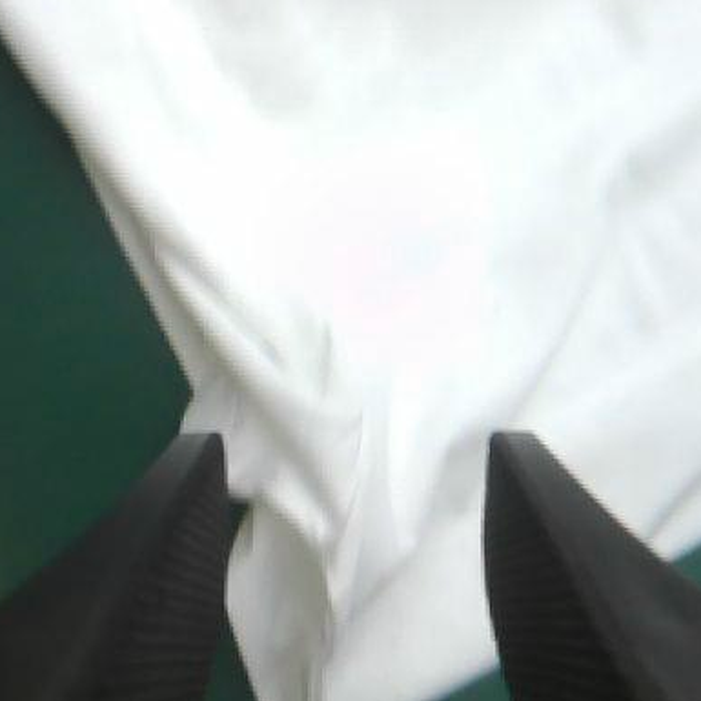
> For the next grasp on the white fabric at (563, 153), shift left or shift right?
right
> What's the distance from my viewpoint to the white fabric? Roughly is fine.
12 in
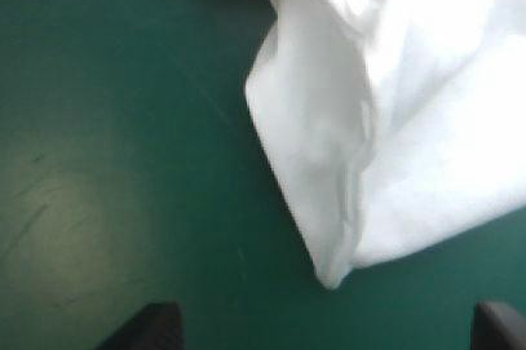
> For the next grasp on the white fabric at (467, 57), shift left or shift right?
right
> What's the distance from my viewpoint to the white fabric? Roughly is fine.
6 in
